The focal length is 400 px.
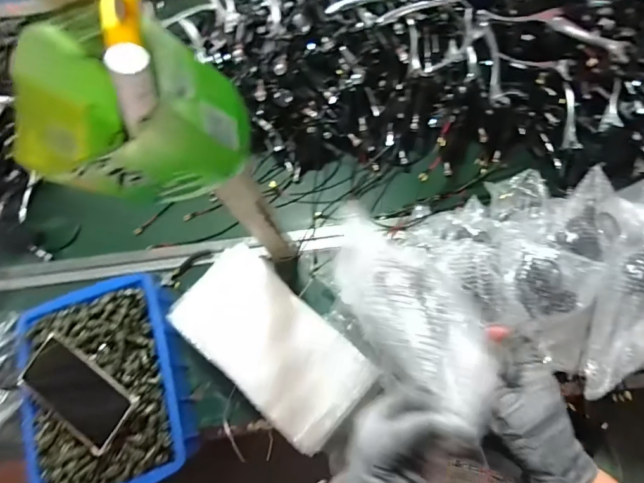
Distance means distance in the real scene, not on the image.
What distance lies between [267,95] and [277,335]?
41.1 cm

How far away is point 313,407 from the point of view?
570mm

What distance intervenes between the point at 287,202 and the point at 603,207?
52.9 centimetres

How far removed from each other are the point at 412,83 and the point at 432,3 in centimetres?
13.1

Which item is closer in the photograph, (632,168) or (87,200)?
(632,168)

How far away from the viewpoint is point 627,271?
482 mm

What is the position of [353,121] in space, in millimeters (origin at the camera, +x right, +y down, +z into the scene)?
(61, -230, 766)

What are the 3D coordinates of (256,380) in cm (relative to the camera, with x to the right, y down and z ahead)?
(-9.3, 20.3, 59.2)

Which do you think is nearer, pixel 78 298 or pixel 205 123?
pixel 205 123

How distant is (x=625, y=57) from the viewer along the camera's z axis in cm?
64.2

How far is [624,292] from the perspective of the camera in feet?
1.621

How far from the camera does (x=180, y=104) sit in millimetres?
221

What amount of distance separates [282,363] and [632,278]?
0.489 m

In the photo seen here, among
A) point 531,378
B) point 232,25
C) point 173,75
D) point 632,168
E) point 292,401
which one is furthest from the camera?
point 232,25

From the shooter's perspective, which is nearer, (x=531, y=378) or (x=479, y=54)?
(x=531, y=378)

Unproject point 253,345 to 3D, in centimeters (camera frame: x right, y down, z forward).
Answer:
(-10.0, 15.6, 60.8)

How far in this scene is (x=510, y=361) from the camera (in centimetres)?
36.9

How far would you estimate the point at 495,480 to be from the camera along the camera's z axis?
1.604ft

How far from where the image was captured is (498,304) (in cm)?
47.6

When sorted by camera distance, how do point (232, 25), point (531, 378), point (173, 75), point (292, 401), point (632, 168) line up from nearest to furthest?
point (173, 75) → point (531, 378) → point (292, 401) → point (632, 168) → point (232, 25)

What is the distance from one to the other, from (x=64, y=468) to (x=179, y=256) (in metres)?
0.354

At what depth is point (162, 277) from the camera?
0.727 m

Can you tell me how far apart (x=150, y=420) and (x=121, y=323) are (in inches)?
5.75
